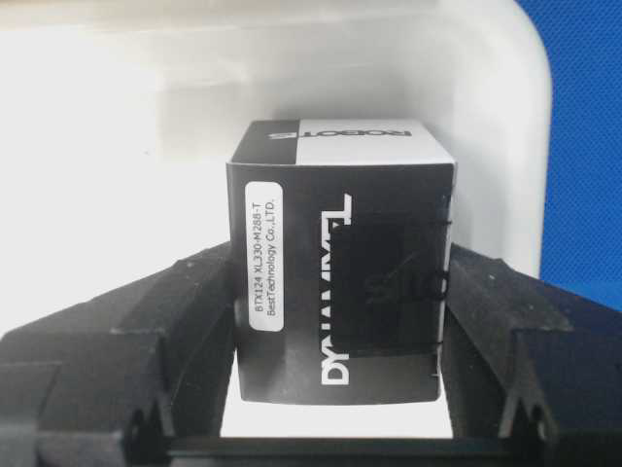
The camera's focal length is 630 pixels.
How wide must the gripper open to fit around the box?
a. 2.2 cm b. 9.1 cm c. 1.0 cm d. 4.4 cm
d. 4.4 cm
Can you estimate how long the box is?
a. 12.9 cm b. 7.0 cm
b. 7.0 cm
